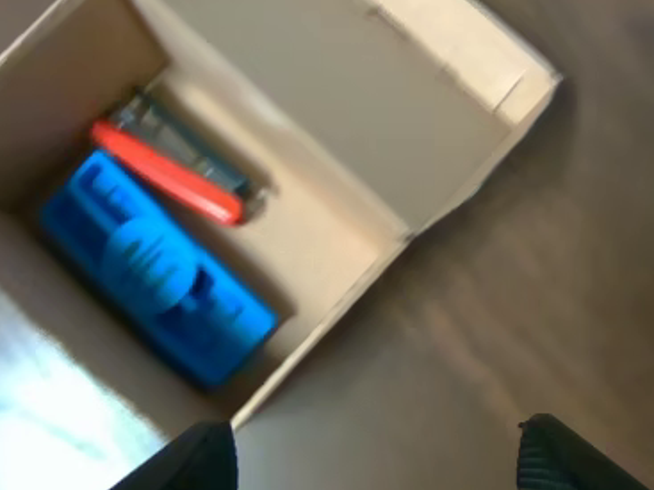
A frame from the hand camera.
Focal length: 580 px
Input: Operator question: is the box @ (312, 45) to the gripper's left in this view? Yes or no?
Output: Yes.
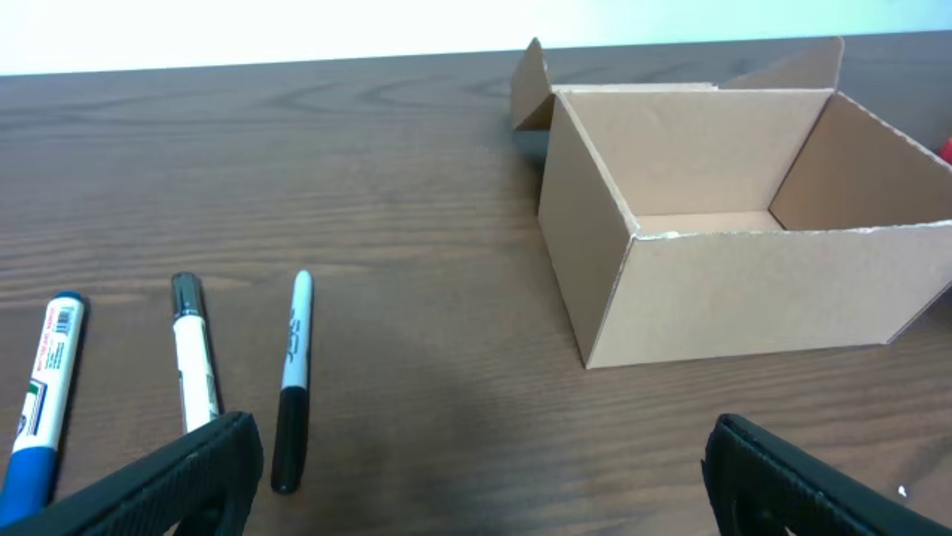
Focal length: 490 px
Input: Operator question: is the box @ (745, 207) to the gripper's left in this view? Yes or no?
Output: No.
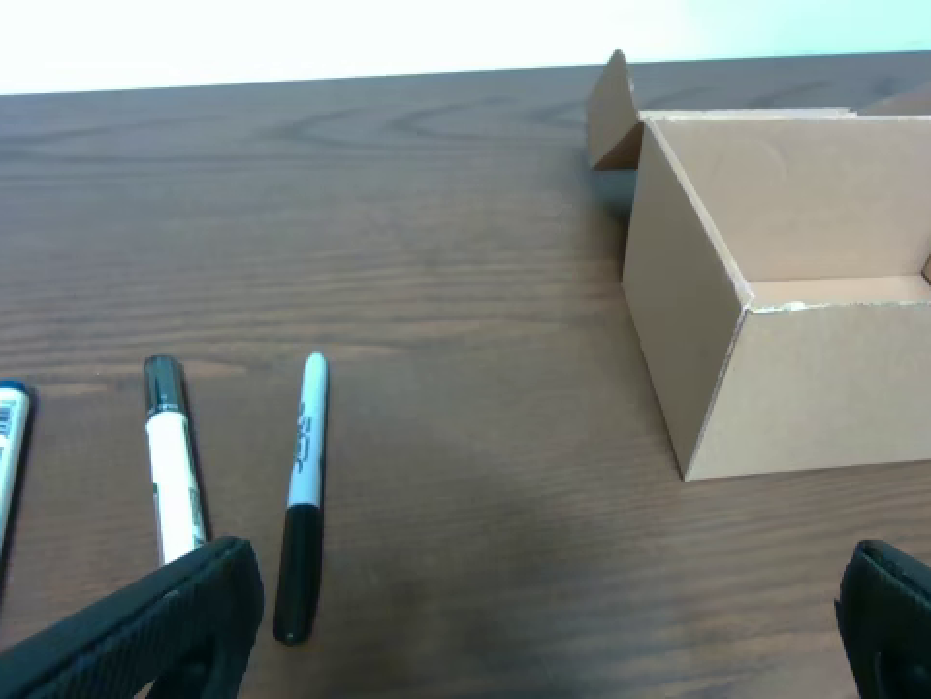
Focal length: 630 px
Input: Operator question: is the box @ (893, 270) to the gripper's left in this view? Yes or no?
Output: No.
